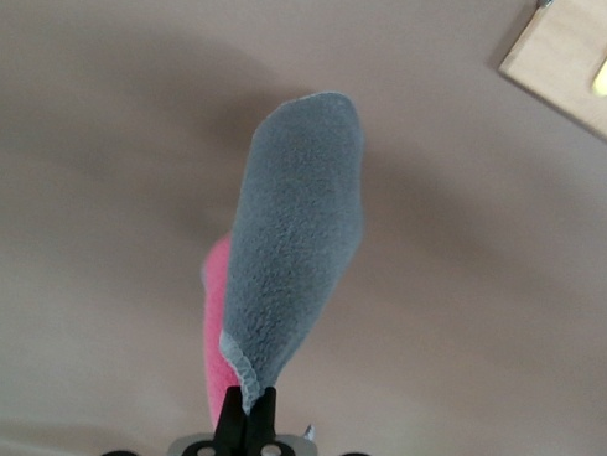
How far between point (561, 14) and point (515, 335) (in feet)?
1.209

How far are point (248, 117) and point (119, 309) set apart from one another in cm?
25.9

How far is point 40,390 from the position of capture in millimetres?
565

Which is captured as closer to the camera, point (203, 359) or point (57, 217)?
point (57, 217)

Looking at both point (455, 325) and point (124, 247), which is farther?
point (455, 325)

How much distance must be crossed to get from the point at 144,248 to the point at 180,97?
163 mm

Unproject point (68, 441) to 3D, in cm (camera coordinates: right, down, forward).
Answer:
(-31.0, 28.2, 61.1)

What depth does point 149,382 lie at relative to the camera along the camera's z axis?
576 millimetres

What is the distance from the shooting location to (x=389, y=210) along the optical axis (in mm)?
502

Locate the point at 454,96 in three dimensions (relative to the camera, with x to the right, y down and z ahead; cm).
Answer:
(14.0, -12.3, 45.4)

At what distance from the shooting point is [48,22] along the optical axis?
1.256 ft

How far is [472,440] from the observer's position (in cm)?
69.4

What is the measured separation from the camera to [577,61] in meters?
0.446

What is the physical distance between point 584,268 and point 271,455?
56.2 cm

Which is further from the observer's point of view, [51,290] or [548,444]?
[548,444]

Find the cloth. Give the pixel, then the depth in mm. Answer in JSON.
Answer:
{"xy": [296, 245], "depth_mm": 160}

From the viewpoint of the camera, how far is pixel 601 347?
2.082ft

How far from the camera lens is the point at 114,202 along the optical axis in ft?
1.518
